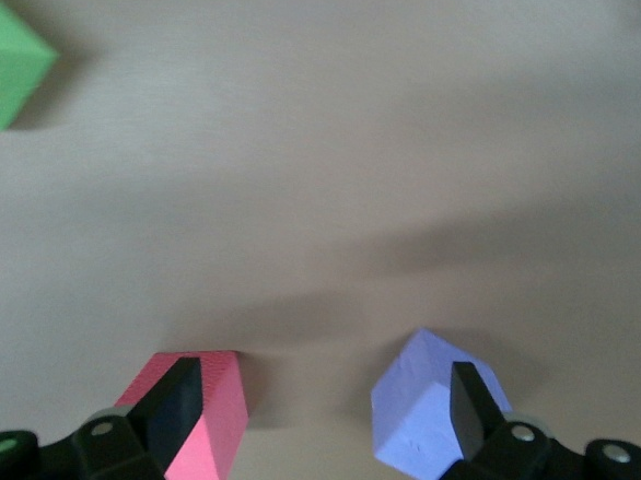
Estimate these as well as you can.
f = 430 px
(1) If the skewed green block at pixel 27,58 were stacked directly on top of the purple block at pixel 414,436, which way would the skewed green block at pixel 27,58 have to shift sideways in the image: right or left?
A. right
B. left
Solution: A
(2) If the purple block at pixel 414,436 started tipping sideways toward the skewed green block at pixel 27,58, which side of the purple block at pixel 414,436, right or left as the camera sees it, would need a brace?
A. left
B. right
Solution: A
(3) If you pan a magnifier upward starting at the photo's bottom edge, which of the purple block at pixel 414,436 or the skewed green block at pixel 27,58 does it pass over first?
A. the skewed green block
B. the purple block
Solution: B
